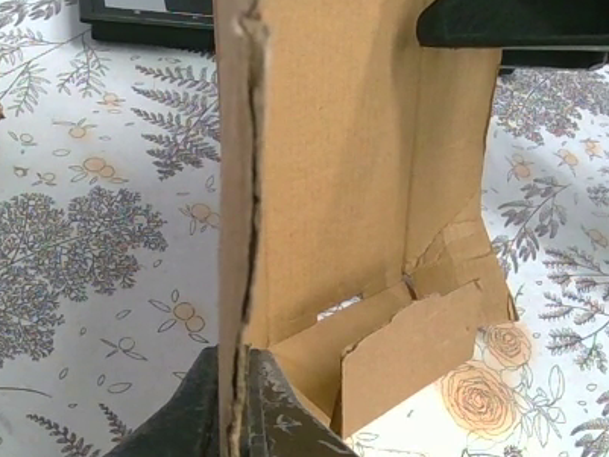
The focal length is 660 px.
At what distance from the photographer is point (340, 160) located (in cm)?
28.1

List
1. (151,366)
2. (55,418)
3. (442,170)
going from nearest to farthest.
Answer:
(55,418) → (151,366) → (442,170)

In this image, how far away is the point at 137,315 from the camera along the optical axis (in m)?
0.285

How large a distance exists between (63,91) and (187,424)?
0.308 metres

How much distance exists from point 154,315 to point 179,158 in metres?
0.100

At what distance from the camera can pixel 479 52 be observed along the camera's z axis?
31.0 centimetres

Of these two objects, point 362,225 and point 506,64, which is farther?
point 506,64

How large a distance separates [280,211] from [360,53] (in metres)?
0.070

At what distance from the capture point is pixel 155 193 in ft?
1.090

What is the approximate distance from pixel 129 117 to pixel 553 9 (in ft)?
0.712

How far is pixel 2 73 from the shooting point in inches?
13.84

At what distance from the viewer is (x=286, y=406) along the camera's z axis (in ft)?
0.331

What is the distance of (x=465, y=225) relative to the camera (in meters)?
0.352

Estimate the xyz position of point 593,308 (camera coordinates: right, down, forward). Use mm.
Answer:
(162, 46, 378)

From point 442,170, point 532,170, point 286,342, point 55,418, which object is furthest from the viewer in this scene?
point 532,170

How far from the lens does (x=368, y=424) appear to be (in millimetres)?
288

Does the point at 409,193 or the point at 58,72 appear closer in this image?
the point at 409,193

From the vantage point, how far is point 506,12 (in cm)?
25.7

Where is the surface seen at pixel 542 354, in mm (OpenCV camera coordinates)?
(123, 66, 345)

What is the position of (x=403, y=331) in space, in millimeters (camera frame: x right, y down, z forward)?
(43, 46, 291)

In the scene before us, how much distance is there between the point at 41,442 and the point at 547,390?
24.1 cm

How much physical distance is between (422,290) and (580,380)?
9.3cm
